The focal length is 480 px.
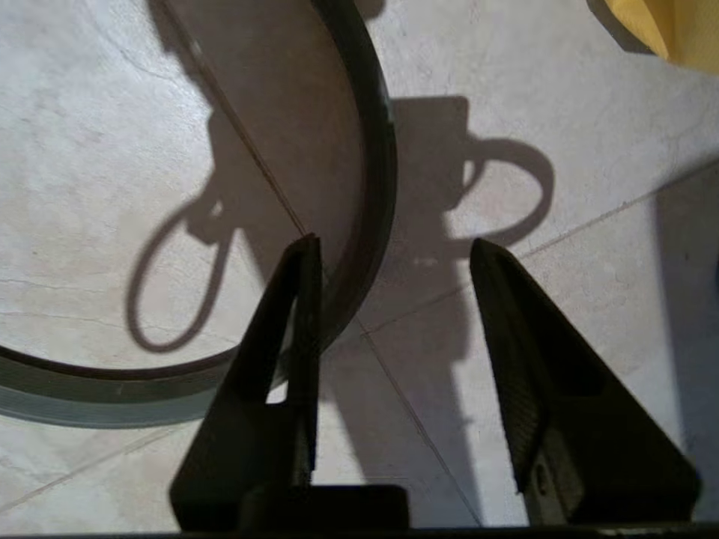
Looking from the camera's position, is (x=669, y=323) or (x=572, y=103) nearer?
(x=572, y=103)

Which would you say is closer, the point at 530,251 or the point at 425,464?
the point at 530,251

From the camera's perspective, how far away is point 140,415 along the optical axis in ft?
0.854

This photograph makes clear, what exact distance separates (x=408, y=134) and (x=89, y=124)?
14.2 cm

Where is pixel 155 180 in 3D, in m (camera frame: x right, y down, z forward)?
(-0.094, -0.041, 0.221)

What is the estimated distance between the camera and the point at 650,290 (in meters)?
0.313

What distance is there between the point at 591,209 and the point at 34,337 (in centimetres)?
31.0

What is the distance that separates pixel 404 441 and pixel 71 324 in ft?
0.725

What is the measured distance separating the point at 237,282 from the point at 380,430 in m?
0.148

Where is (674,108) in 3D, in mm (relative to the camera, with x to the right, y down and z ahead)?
(167, -86, 253)

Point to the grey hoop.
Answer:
(380,172)

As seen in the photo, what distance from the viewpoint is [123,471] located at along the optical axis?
306mm

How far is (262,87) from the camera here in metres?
0.211

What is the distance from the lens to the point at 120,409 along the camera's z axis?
258mm

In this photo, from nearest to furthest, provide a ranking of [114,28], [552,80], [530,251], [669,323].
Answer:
[114,28] < [552,80] < [530,251] < [669,323]

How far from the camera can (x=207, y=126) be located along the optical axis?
214mm

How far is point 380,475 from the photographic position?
1.144ft

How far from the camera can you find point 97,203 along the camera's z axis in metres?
0.221
